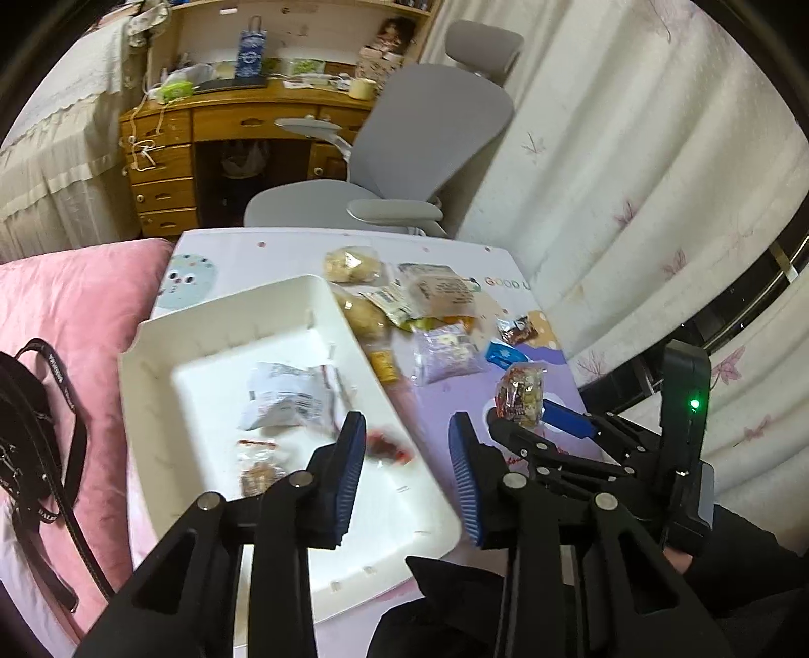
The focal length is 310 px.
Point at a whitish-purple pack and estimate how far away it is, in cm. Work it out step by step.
Location: (445, 351)
Endpoints: (439, 327), (447, 378)
Span in pixels = sqrt((447 - 439)**2 + (378 - 327)**2) = 52 px
Physical span ~ 6.7 cm
Distance from the camera = focal length * physical span / span in pixels = 310 * 6.7 / 52 = 39.9 cm
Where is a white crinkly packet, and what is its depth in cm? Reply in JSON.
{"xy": [283, 398], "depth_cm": 27.9}
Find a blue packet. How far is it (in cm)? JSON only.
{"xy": [503, 354], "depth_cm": 44.1}
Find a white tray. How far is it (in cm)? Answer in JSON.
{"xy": [152, 385], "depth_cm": 27.3}
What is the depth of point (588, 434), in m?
0.212
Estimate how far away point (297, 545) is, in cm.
5.6
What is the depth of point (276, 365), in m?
0.305
